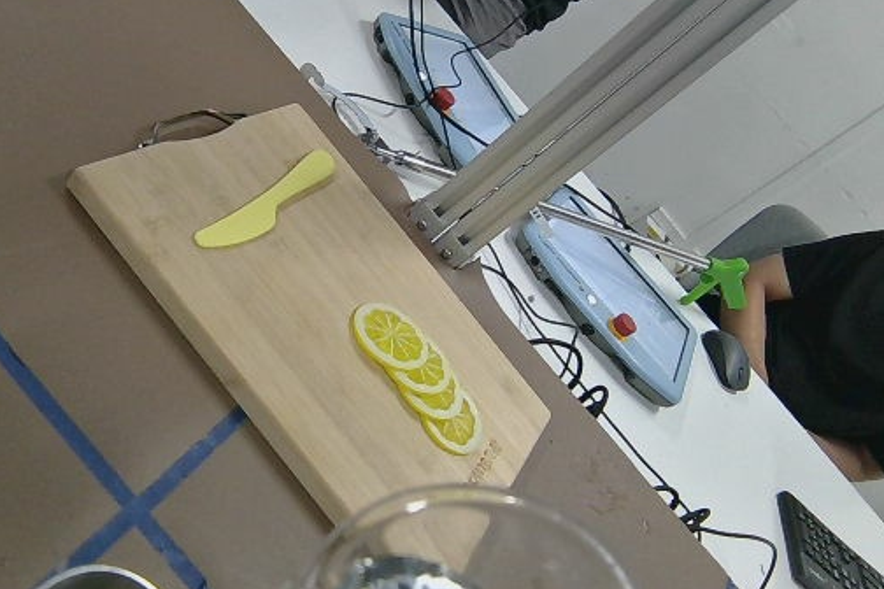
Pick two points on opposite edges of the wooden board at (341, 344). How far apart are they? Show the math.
True span ~ 28.8 cm
Edge pixels: (178, 142), (452, 481)
Span in pixels = sqrt((452 - 178)**2 + (481 - 142)**2) = 436 px
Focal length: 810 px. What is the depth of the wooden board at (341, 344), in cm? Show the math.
Distance from the camera = focal length * true span / span in pixels = 810 * 28.8 / 436 = 53.5 cm
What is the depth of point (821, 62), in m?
2.207
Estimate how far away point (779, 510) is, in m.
1.104
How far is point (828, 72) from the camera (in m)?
2.209
